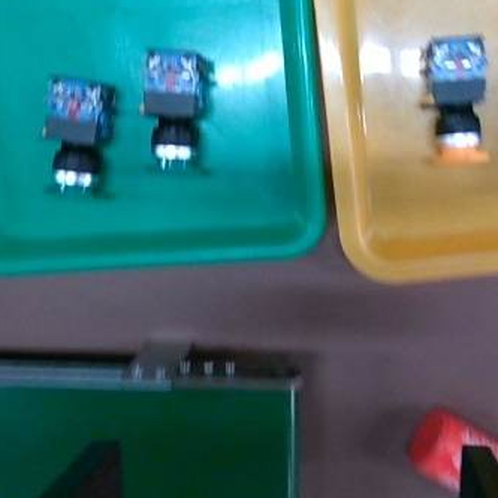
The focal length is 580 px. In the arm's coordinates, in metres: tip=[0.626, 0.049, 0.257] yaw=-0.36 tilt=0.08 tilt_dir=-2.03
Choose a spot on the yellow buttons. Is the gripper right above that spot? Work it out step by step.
Yellow buttons: at (456, 96)
Where the gripper would land: (318, 261)
Error right in the image ≈ 0.089 m
Error up in the image ≈ 0.113 m
Image right, in the arm's axes = (cos(yaw), sin(yaw)) = (cos(-0.36), sin(-0.36)) = (0.936, -0.352)
Image up, in the arm's axes = (-sin(yaw), cos(yaw)) = (0.352, 0.936)
Move = error right × image right + error up × image up = 0.089 × (0.936, -0.352) + 0.113 × (0.352, 0.936) = (0.123, 0.074) m
Target = tip + move = (0.626, 0.049) + (0.123, 0.074) = (0.749, 0.123) m
Distance to move = √(0.123² + 0.074²) = 0.144 m
Lined up (within 0.02 m)? 0.144 ≥ 0.02, so no
